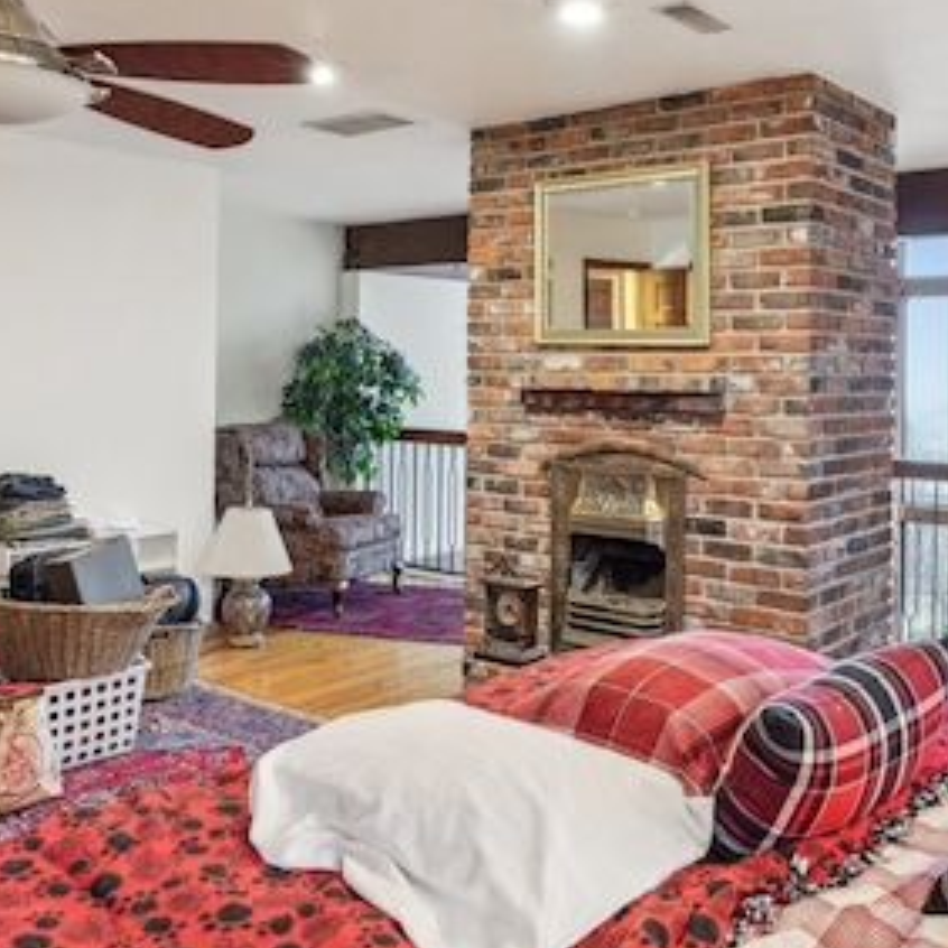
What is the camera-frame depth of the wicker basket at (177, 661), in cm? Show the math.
Edges: (162, 623), (162, 700)
True span across the view: about 30.0 cm
Apparent span = 700 - 623 = 77 px
Focal length: about 1100 px
Distance = focal length * true span / apparent span = 1100 * 30.0 / 77 = 428.6 cm
